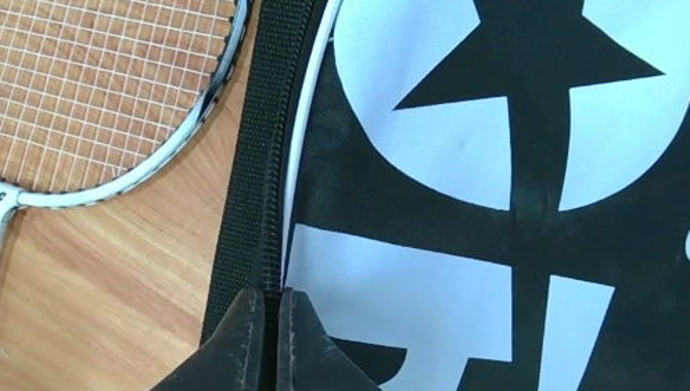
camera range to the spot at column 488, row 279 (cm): 20
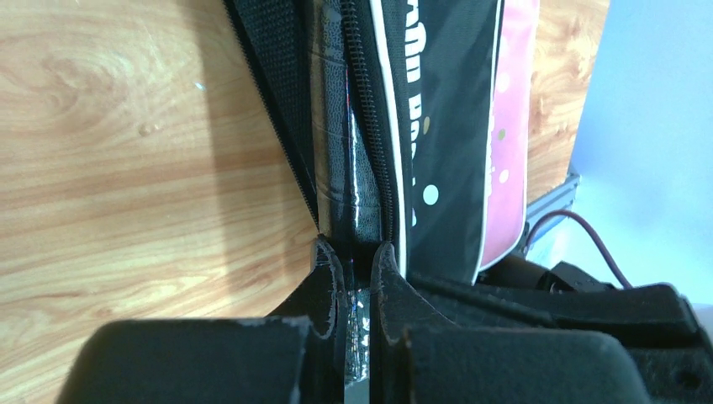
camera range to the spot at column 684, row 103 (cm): 48
